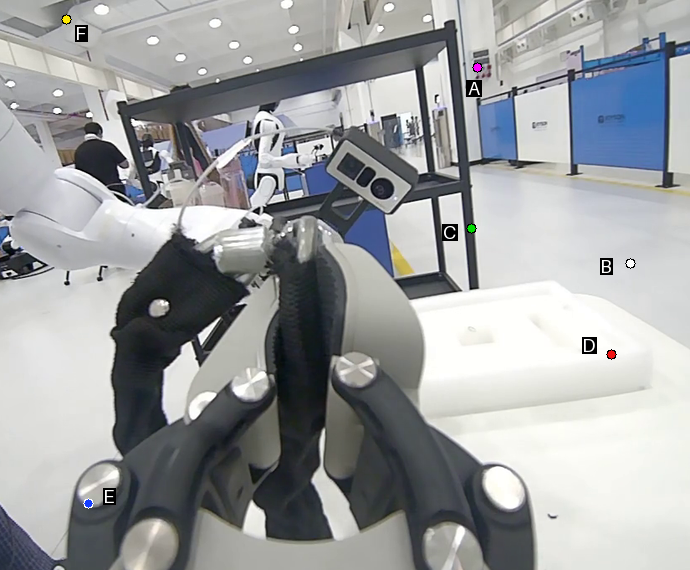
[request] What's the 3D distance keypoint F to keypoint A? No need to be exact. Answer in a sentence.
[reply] Between keypoint F and keypoint A, the distance is 517 cm.
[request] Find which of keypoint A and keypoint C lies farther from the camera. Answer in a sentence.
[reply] Of keypoint A and keypoint C, the more remote from the camera is keypoint A.
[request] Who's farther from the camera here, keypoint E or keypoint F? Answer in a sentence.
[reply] Out of keypoint E and keypoint F, the one further from the camera is keypoint F.
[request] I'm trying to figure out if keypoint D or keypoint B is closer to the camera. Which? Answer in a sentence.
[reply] Looking at keypoint D and keypoint B, the camera sits closer to keypoint D.
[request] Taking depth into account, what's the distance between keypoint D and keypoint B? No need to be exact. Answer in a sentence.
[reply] As the crow flies, keypoint D to keypoint B is 211 cm.
